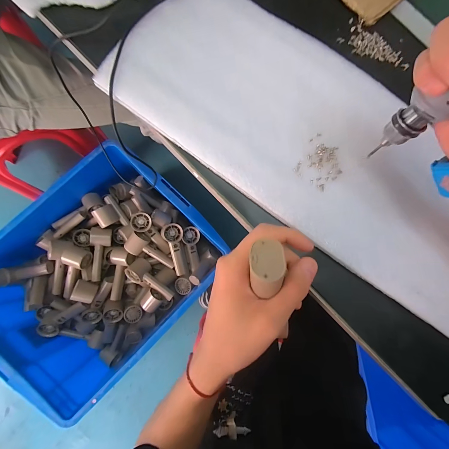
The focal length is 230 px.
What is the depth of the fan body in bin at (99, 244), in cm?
69.7
